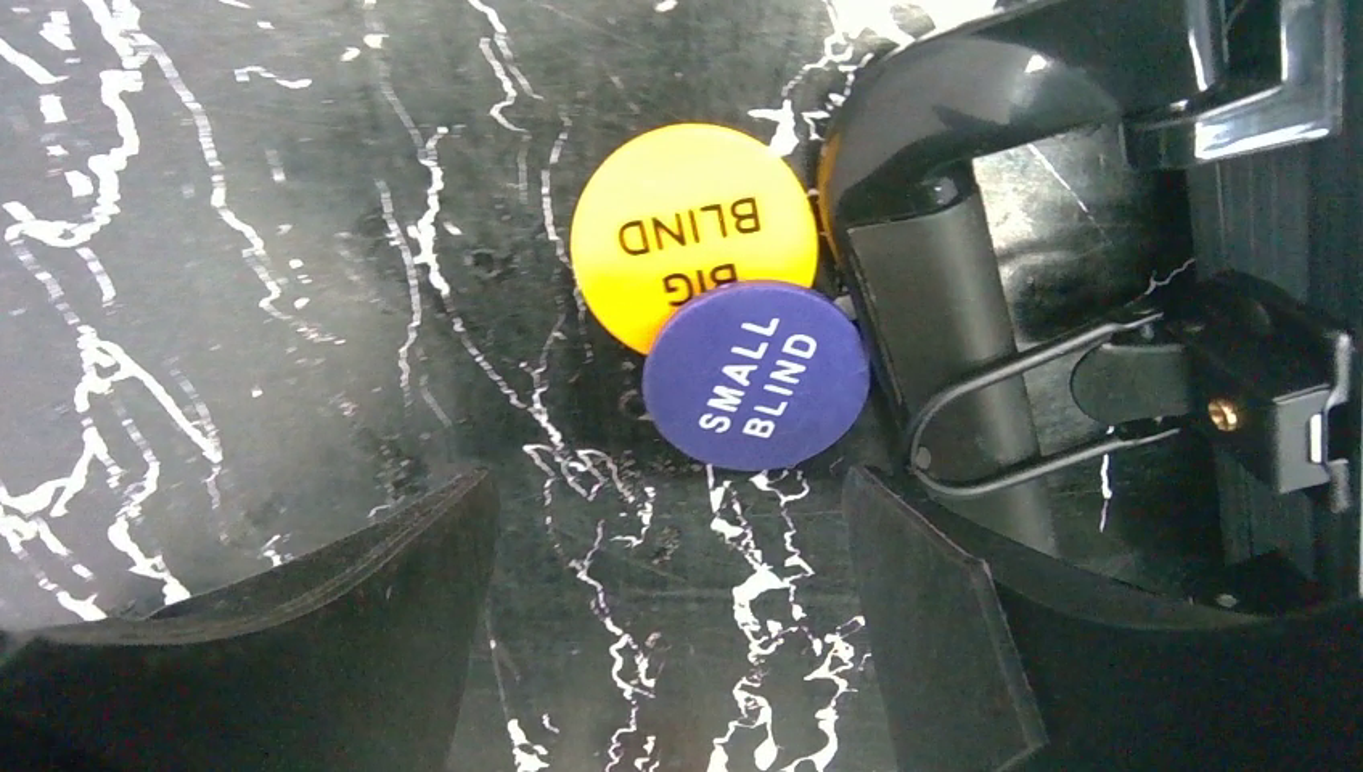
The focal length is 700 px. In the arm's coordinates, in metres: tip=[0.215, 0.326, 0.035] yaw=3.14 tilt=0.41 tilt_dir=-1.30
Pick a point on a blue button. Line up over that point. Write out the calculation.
Blue button: pixel (754, 365)
Going straight down, the gripper lands at: (657, 434)
Gap right in the image ≈ 0.022 m
Gap up in the image ≈ 0.022 m
Image right, in the arm's axes = (cos(yaw), sin(yaw)) = (cos(3.14), sin(3.14)) = (-1.000, 0.002)
Image up, in the arm's axes = (-sin(yaw), cos(yaw)) = (-0.002, -1.000)
Move = gap right · image right + gap up · image up = 0.022 · (-1.000, 0.002) + 0.022 · (-0.002, -1.000) = (-0.022, -0.022) m
Goal = tip + move = (0.215, 0.326) + (-0.022, -0.022) = (0.193, 0.304) m
Distance to move = √((-0.022)² + (-0.022)²) = 0.031 m
Lined up to begin with (within 0.02 m)? 0.031 ≥ 0.02, so no
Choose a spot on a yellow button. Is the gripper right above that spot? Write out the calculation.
Yellow button: pixel (693, 217)
Going straight down, the gripper lands at: (657, 434)
Gap right in the image ≈ 0.009 m
Gap up in the image ≈ 0.052 m
Image right, in the arm's axes = (cos(yaw), sin(yaw)) = (cos(3.14), sin(3.14)) = (-1.000, 0.002)
Image up, in the arm's axes = (-sin(yaw), cos(yaw)) = (-0.002, -1.000)
Move = gap right · image right + gap up · image up = 0.009 · (-1.000, 0.002) + 0.052 · (-0.002, -1.000) = (-0.009, -0.052) m
Goal = tip + move = (0.215, 0.326) + (-0.009, -0.052) = (0.206, 0.274) m
Distance to move = √((-0.009)² + (-0.052)²) = 0.053 m
Lined up (within 0.02 m)? 0.053 ≥ 0.02, so no
